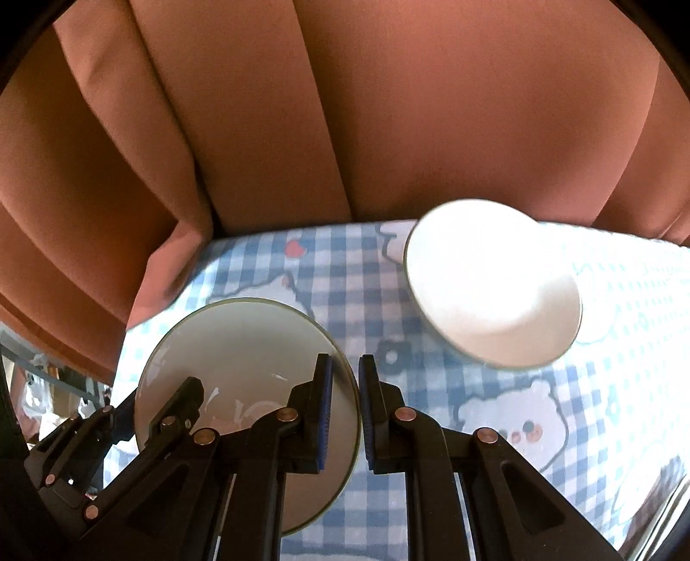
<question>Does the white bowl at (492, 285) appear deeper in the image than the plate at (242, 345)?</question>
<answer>Yep.</answer>
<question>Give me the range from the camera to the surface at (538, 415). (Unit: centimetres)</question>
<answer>Estimated at 14.6 centimetres.</answer>
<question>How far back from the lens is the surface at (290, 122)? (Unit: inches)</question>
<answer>I'd say 5.8 inches.</answer>
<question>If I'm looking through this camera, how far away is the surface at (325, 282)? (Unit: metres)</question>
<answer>That's 0.227 metres.</answer>
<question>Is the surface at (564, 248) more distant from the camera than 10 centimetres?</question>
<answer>Yep.</answer>
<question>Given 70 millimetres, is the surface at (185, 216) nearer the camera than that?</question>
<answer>Nope.</answer>
